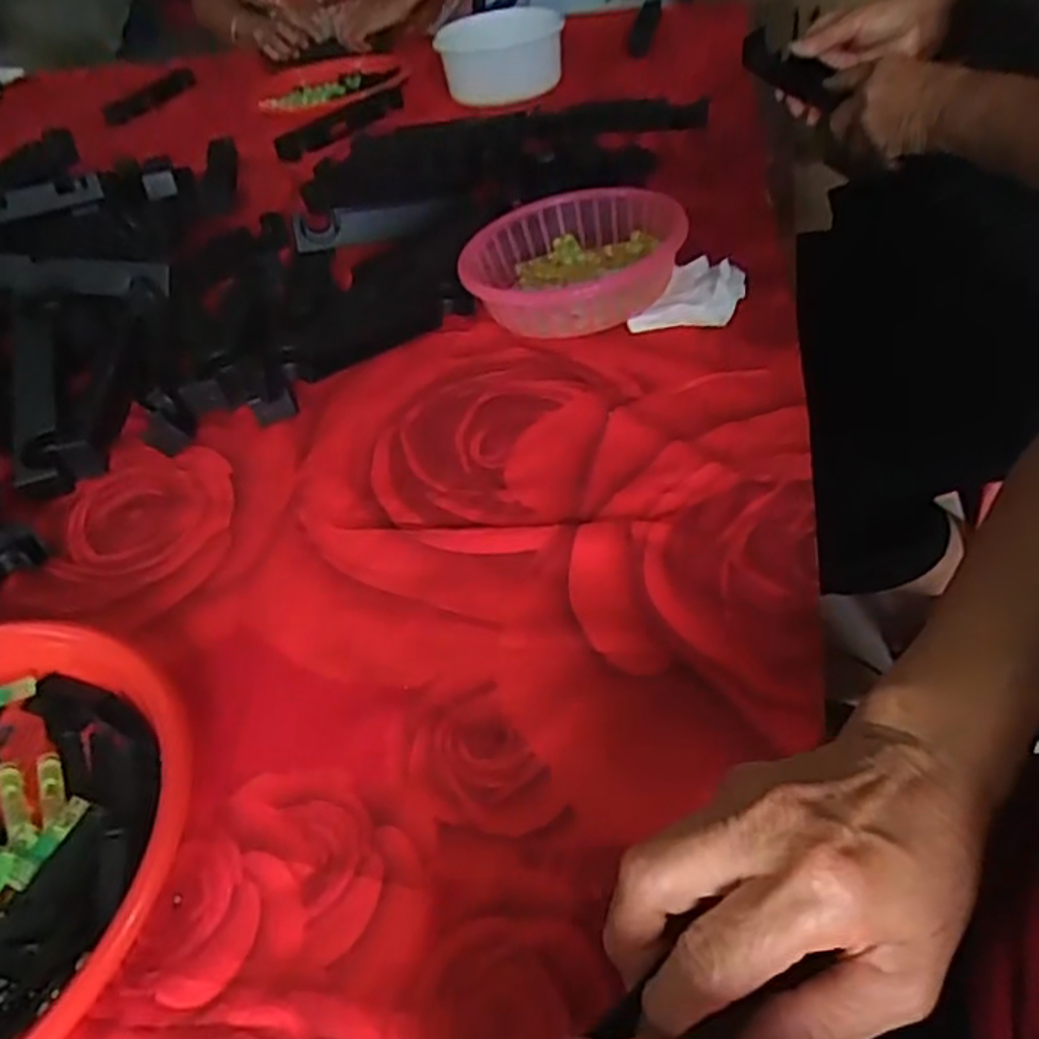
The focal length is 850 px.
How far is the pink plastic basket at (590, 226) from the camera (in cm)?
65.4
